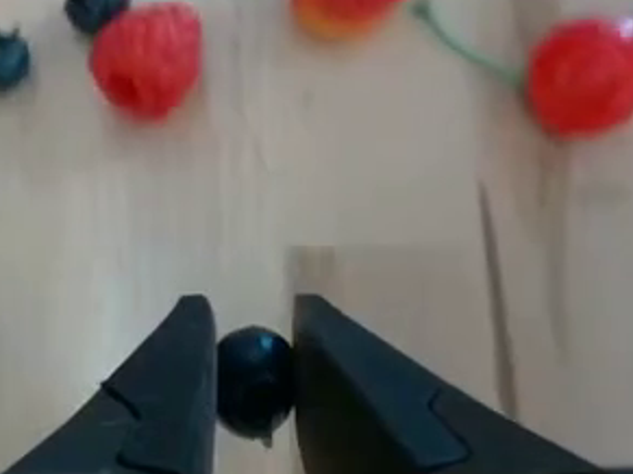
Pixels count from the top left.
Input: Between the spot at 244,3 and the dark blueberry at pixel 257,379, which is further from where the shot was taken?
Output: The spot at 244,3
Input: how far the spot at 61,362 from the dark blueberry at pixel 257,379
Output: 6.3 centimeters
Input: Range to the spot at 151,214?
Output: 15.5 centimeters
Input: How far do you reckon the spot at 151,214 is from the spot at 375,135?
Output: 5.4 centimeters
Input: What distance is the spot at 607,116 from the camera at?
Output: 15.8 centimeters
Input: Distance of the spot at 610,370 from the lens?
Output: 16.2 centimeters
